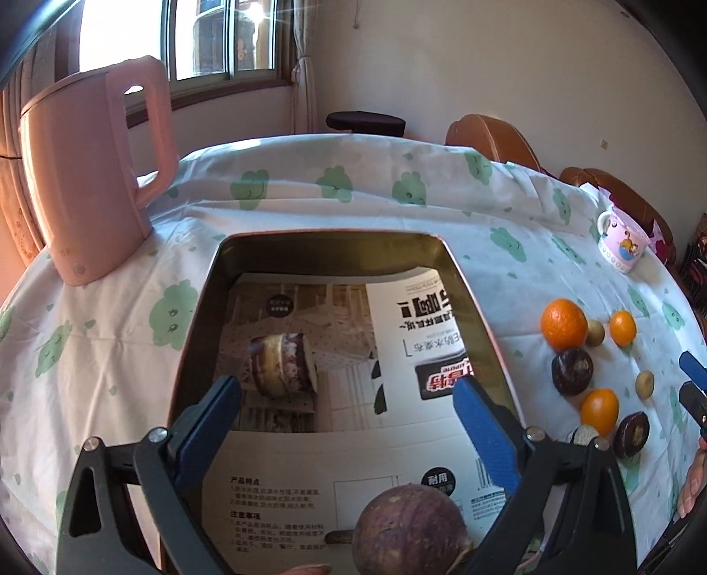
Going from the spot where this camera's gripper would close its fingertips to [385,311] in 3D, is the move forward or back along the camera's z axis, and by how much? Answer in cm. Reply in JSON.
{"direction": "forward", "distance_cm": 5.0}

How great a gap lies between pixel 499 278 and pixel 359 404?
7.06 inches

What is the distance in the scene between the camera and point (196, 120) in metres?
0.952

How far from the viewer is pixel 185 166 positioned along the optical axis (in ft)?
0.879

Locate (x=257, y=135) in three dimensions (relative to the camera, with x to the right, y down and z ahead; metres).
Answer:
(-0.591, -1.120, 1.485)

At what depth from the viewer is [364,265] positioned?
198 mm

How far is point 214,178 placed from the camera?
26.6cm

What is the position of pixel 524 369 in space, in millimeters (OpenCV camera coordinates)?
(129, 48, 160)

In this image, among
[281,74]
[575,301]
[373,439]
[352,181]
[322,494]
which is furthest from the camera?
[281,74]

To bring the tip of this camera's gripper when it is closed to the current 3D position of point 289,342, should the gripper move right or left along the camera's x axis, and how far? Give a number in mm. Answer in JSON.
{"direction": "left", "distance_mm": 29}

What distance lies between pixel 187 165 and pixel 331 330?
28.9 cm

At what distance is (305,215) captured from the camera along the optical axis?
262 millimetres

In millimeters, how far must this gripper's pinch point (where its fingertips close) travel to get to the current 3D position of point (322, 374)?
25

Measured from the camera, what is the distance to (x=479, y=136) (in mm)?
1124

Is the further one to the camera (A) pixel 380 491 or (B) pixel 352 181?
(B) pixel 352 181

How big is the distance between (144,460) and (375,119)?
216.0 cm

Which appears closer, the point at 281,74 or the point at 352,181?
the point at 352,181

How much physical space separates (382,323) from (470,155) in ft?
1.015

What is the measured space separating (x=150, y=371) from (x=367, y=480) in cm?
14.8

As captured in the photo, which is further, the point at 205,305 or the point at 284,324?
the point at 284,324

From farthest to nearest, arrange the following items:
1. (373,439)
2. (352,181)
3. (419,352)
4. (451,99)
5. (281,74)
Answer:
(451,99) > (281,74) > (352,181) > (419,352) > (373,439)

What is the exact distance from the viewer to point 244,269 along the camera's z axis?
7.59 inches

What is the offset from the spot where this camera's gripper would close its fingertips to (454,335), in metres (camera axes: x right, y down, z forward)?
(0.071, -0.013, 0.033)

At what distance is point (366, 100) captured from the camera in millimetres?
1844

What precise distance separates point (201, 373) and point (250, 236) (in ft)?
0.322

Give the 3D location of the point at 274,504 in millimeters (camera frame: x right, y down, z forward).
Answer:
(-34, 97, 101)

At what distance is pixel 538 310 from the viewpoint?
201 mm
